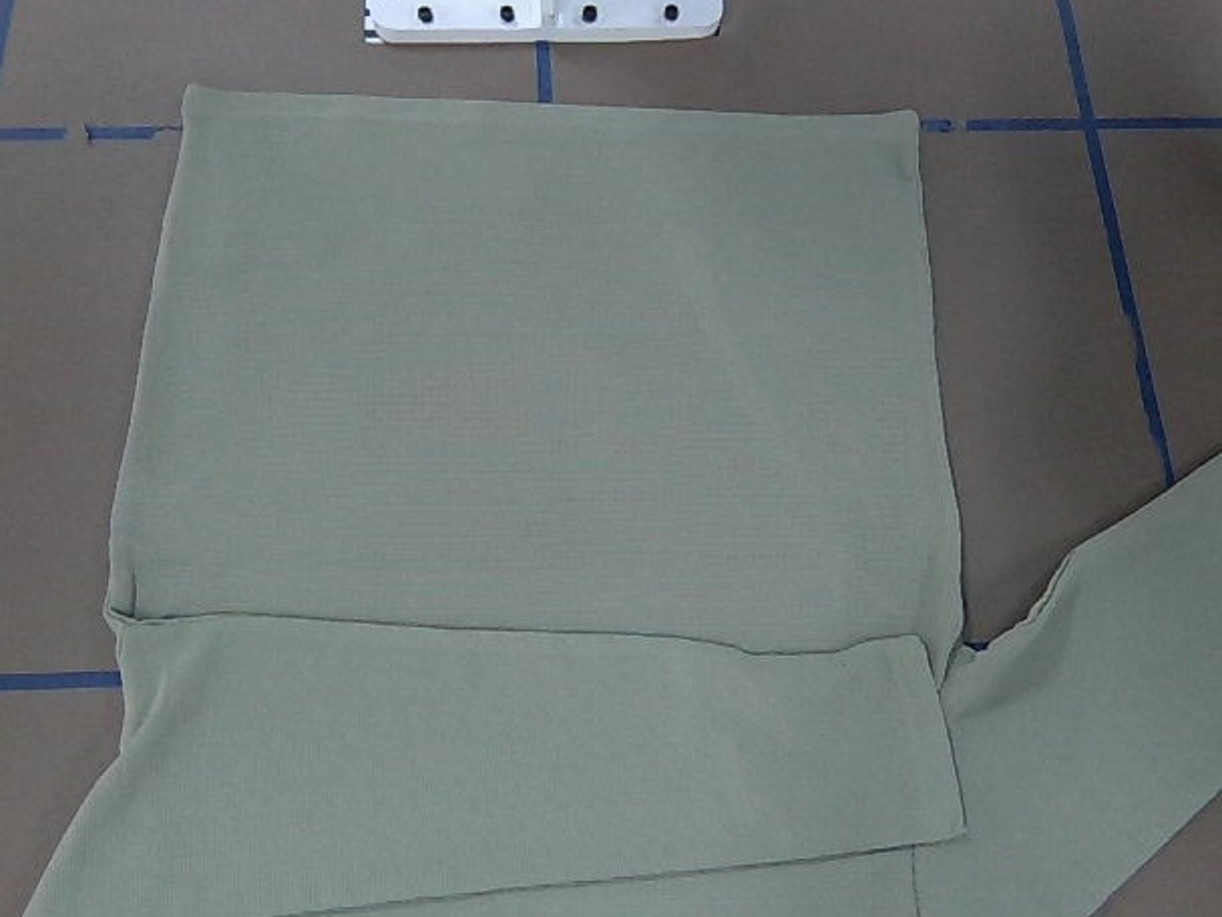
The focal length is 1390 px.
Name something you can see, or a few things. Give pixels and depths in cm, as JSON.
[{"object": "green long-sleeve shirt", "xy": [563, 745], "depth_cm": 80.8}]
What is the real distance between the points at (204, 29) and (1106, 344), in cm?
68.5
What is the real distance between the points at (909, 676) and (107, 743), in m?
0.469
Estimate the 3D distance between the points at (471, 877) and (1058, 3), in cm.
77.8
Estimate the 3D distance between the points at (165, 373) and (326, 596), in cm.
19.2
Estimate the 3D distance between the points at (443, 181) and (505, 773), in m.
0.420
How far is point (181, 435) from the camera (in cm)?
88.1
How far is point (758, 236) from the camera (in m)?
0.963
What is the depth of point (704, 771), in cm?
80.6
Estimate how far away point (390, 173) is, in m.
0.974
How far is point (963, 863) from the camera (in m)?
0.789
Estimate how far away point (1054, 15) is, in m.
1.066
